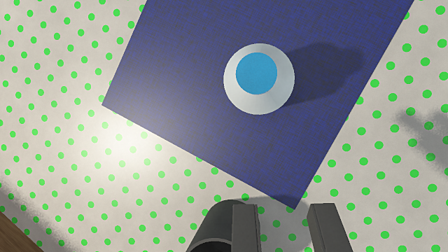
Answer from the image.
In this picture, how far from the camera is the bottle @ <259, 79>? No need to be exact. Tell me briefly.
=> Depth: 204 mm.
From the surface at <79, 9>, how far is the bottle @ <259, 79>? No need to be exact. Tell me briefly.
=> About 320 mm.
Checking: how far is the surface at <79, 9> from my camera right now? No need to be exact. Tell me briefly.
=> Approximately 391 mm.
